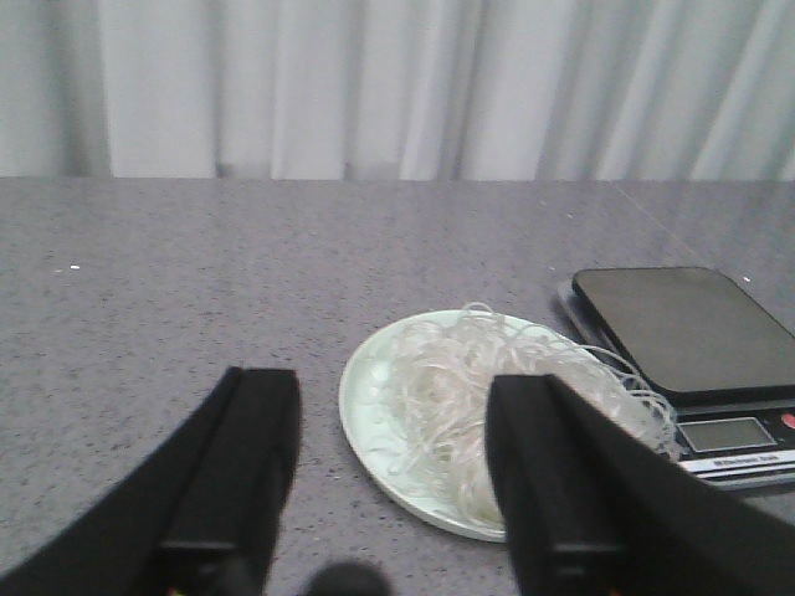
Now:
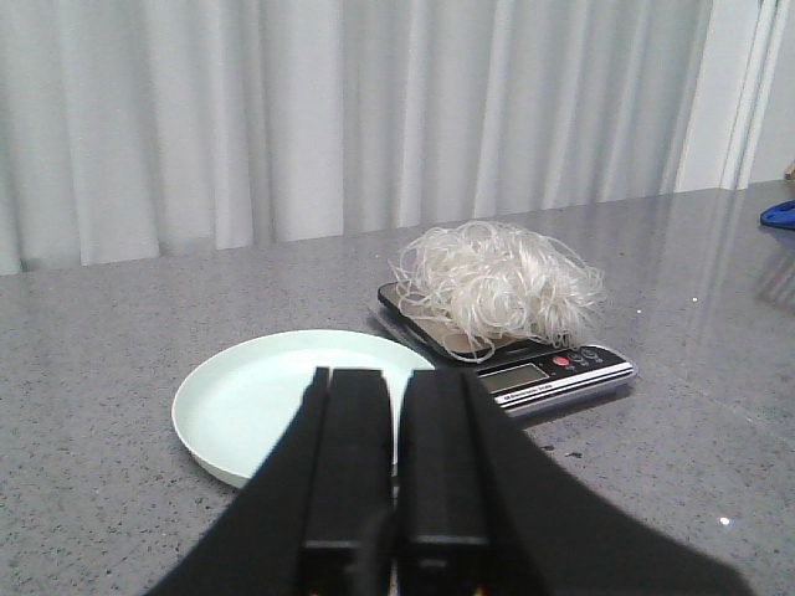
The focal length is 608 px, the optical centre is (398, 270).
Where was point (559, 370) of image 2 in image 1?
[789, 436]
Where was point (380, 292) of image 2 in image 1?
[575, 278]
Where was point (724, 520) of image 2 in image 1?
out of view
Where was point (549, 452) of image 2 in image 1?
hidden
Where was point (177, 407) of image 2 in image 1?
[344, 387]
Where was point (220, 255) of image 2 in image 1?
[402, 187]
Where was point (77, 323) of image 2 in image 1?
[260, 249]
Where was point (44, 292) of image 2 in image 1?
[233, 205]
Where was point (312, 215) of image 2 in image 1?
[504, 154]
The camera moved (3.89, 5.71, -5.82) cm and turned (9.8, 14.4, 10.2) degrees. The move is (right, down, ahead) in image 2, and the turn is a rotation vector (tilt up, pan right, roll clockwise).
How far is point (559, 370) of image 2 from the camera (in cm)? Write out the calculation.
Same point in image 1: (789, 436)
Lens distortion: small
With the camera's turn undone = (789, 436) rotated by (-9.8, -14.4, -10.2) degrees = (642, 470)
Disparity in y = 470 − 370 = 100 px
Pixels from centre = 470 − 270 = 200 px
Depth = (focal length × move down − pixels from centre × move ahead) ÷ disparity = (608 × 5.71 − 200 × (-5.82)) ÷ 100 = (3471.68 − (-1164)) ÷ 100 = 4635.68 ÷ 100 = 46.4 cm
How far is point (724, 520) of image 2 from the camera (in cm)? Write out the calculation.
Same point in image 1: out of view, so can't triangulate
Depth ≈ 34.7 cm
